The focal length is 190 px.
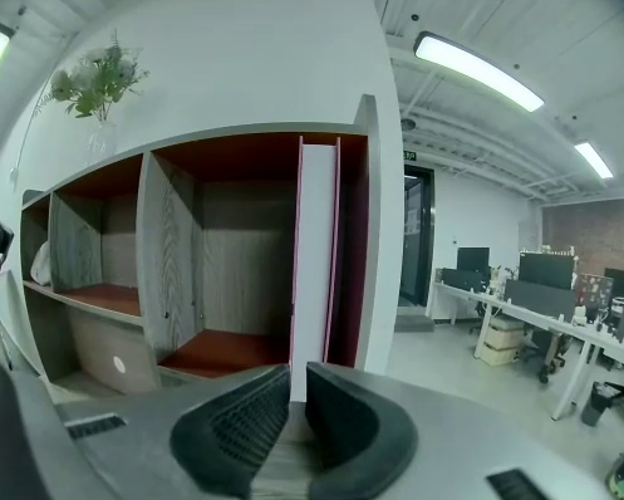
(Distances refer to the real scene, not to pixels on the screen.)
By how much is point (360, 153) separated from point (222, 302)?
30.3cm

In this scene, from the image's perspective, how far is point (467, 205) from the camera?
8.794ft

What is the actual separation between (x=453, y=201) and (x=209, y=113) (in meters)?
3.50

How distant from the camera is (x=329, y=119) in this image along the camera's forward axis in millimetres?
295

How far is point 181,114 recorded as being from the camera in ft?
0.95

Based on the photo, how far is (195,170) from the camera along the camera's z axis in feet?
0.78

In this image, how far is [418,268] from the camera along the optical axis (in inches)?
112.98

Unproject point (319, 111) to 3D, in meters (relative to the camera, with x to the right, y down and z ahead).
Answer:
(0.017, -0.242, 0.294)

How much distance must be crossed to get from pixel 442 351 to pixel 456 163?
8.813ft

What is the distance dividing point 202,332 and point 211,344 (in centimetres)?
5.1

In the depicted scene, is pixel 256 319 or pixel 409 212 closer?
pixel 256 319

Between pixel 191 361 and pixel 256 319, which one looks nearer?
pixel 191 361

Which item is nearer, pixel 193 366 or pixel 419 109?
pixel 193 366

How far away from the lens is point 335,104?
295mm

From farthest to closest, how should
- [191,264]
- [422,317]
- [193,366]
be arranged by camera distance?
[422,317] > [191,264] > [193,366]

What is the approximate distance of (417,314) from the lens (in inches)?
105.73

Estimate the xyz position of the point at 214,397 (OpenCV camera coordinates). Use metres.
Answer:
(-0.039, 0.060, 0.058)

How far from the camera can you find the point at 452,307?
101.40 inches

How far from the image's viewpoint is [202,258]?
0.30 metres

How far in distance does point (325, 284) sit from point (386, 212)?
17.9 cm

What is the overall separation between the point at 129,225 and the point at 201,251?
20.5 cm

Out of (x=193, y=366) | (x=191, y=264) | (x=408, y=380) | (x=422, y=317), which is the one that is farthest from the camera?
(x=422, y=317)

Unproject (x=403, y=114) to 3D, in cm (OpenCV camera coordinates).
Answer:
(100.2, -146.0, 174.8)
